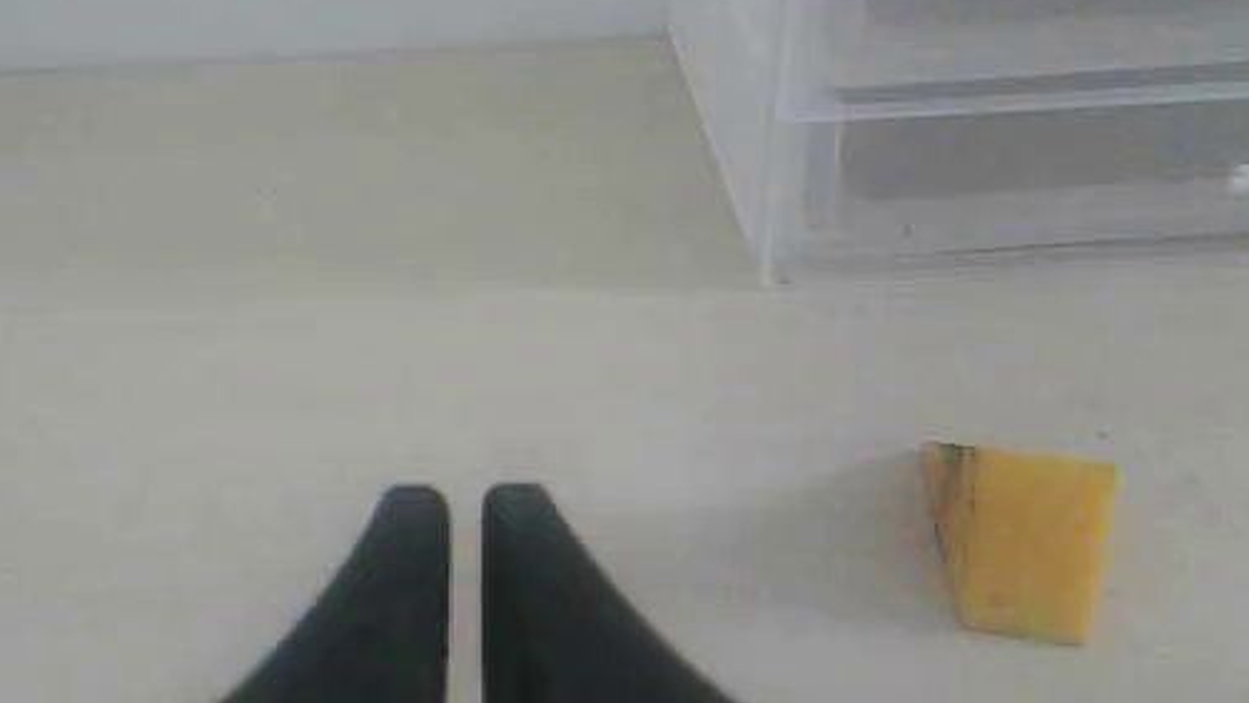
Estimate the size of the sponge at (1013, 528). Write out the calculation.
True size ≈ 5.0 cm
Edge pixels: (1001, 635), (1022, 454)
Apparent size = √((1022 − 1001)² + (635 − 454)²) = 182 px
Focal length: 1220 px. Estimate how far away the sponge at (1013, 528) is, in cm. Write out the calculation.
Depth = focal length × true size / apparent size = 1220 × 5.0 / 182 = 33.5 cm
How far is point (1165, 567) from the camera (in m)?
0.347
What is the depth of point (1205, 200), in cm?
46.2
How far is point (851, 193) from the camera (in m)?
0.461
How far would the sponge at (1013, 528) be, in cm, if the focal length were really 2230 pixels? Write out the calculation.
Depth = focal length × true size / apparent size = 2230 × 5.0 / 182 = 61.3 cm
